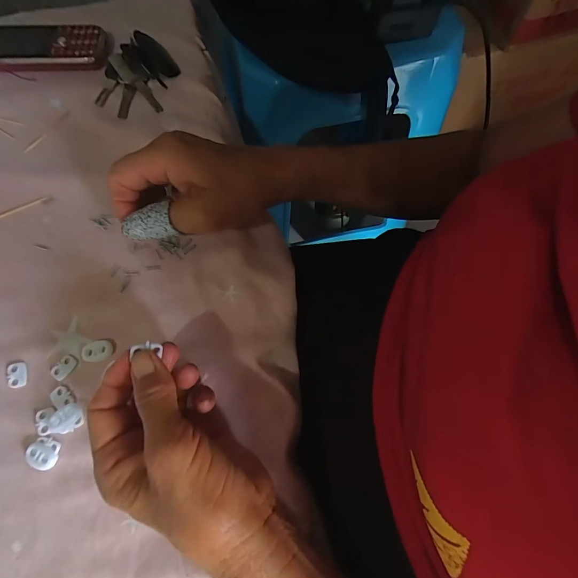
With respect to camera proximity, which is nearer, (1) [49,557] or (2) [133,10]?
(1) [49,557]

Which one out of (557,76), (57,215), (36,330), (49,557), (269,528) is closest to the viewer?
(269,528)

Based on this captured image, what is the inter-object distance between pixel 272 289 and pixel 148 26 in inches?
13.46

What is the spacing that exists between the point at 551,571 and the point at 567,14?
2.435 feet

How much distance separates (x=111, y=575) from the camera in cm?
21.1

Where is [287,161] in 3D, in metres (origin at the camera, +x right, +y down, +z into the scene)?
(-0.001, -0.098, 0.255)

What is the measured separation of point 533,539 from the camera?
0.374 ft

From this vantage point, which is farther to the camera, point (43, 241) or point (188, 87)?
point (188, 87)

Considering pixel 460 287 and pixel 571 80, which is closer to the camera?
pixel 460 287

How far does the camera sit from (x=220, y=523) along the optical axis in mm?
159

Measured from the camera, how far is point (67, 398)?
24.7 centimetres

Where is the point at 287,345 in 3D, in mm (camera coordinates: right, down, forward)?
(-1, 45, 268)

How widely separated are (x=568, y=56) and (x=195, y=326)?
80.0cm

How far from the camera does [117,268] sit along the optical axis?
282 mm

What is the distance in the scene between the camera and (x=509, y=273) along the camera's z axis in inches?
6.12

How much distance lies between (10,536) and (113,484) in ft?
0.393

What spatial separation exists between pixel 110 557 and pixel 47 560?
0.136ft

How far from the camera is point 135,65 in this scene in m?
0.342

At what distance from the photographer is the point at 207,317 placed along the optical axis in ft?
0.880

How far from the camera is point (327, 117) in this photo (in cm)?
42.8

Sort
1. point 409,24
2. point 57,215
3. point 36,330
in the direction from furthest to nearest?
1. point 409,24
2. point 57,215
3. point 36,330

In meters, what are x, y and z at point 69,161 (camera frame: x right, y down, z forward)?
(-0.208, -0.122, 0.317)

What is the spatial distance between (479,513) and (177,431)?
138 mm
